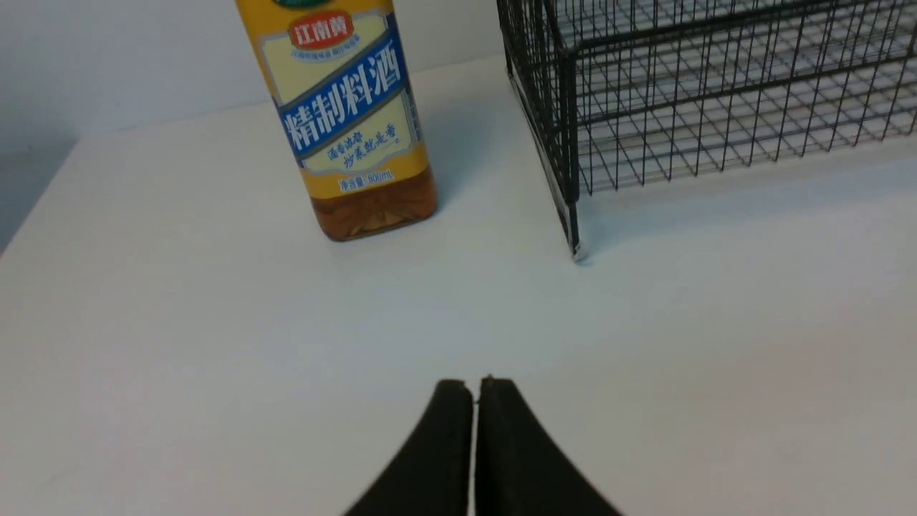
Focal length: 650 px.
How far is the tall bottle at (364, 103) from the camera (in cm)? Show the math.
Physical span ≈ 7.3 cm
Edge pixels: (281, 123), (412, 93)
Apparent span = √((412 - 281)² + (123 - 93)²) = 134 px
Depth = focal length × physical span / apparent span = 650 × 7.3 / 134 = 35.4 cm
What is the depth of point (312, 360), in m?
0.333
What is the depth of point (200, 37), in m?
0.525
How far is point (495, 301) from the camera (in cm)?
34.6
